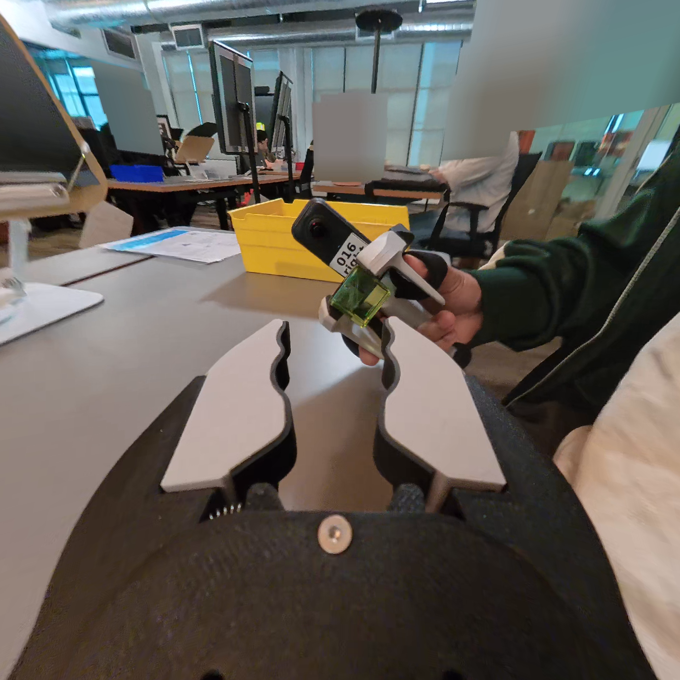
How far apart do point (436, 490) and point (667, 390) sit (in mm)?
246

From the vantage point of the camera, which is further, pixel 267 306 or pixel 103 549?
pixel 267 306

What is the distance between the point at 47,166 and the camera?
1.020 feet

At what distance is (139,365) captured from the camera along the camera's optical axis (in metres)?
0.284

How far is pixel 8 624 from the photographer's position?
0.413 ft

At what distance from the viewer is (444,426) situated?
74 mm

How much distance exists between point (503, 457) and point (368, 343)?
129 millimetres

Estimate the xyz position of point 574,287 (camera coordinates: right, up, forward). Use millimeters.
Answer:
(255, 58, 311)

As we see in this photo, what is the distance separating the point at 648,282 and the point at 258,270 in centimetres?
49.9

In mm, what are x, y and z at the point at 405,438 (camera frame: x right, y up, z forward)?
(16, -25, 71)

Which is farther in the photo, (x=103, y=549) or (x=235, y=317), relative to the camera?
(x=235, y=317)

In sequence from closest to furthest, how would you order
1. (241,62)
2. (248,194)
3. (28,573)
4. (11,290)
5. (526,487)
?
(526,487), (28,573), (11,290), (241,62), (248,194)

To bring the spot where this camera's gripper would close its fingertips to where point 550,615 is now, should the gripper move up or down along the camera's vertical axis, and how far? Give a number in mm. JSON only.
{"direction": "down", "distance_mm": 49}

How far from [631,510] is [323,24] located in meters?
7.175

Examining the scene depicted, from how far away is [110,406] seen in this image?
0.777 ft

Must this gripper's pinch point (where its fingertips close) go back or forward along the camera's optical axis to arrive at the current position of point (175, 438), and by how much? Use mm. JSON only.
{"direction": "back", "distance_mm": 73}

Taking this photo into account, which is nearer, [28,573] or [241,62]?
[28,573]

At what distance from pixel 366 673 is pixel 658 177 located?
42.8cm

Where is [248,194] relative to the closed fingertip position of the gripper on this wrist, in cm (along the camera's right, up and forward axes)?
(-142.1, 224.5, 428.9)

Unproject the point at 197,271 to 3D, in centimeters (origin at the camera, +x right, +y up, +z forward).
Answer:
(-25.9, 12.5, 51.8)

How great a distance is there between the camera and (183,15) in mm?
4370

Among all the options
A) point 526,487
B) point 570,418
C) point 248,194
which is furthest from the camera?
point 248,194

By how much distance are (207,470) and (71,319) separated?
1.391ft

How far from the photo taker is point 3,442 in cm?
20.4

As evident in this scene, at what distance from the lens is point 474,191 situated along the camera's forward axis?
1.788 metres

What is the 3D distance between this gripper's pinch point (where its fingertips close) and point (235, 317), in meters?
0.269

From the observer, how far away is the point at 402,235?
0.201 m
